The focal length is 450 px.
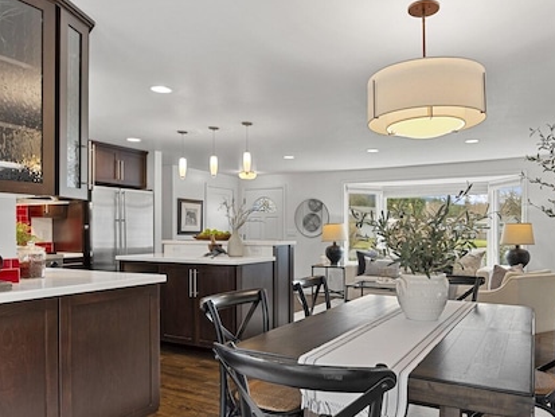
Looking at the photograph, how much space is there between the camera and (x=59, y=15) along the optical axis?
2519 mm

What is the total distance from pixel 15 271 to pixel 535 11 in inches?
122

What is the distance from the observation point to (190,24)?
2653 millimetres

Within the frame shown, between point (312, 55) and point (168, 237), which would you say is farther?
point (168, 237)

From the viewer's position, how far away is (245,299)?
226cm

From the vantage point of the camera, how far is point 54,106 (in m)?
2.56

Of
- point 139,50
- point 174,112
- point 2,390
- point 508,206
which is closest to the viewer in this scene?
point 2,390

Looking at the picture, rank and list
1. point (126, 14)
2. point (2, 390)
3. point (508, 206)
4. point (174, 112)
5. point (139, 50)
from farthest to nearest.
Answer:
1. point (508, 206)
2. point (174, 112)
3. point (139, 50)
4. point (126, 14)
5. point (2, 390)

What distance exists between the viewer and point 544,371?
90.6 inches

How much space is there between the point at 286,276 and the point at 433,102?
11.0 feet

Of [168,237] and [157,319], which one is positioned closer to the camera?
[157,319]

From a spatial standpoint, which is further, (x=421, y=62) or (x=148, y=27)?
(x=148, y=27)

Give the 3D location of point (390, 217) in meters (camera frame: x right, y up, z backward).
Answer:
(0.56, -0.04, -2.17)

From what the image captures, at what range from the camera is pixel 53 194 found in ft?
8.33

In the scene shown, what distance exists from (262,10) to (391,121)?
35.3 inches

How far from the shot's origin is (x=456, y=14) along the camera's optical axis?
94.1 inches

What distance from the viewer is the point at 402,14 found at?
2.41 m

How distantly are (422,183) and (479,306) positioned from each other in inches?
242

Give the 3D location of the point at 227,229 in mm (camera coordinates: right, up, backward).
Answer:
(-1003, -441, -9419)

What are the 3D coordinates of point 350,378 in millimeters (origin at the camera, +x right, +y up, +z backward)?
(169, -394, -1017)

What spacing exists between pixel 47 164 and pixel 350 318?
178 centimetres

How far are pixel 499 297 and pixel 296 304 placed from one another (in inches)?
128

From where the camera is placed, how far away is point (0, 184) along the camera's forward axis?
7.51 feet
